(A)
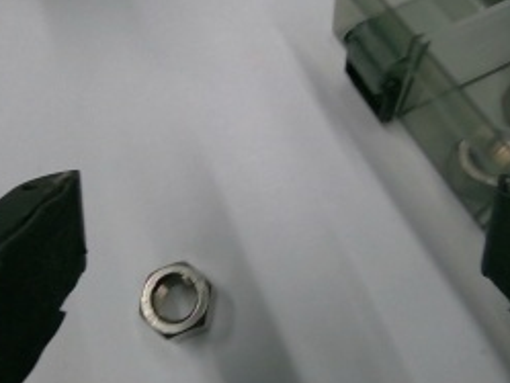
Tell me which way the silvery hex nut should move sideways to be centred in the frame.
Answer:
right
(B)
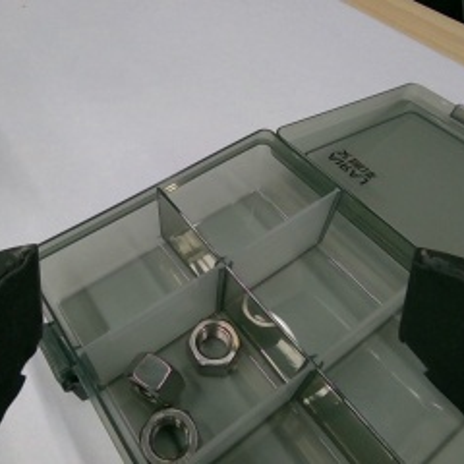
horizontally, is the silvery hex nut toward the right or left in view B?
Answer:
left
